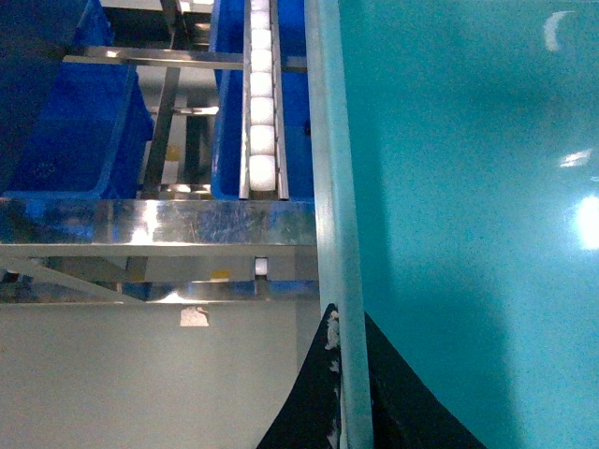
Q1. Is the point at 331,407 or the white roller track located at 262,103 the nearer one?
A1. the point at 331,407

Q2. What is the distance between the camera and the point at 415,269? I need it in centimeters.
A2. around 16.3 centimetres

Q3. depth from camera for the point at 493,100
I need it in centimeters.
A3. around 18.2 centimetres

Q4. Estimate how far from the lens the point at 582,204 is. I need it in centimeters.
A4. around 17.2 centimetres

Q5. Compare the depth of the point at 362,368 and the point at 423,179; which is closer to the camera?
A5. the point at 362,368

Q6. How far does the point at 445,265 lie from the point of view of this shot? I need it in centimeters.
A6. around 16.6 centimetres

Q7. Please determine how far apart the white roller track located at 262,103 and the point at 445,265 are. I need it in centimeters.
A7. around 29.2 centimetres

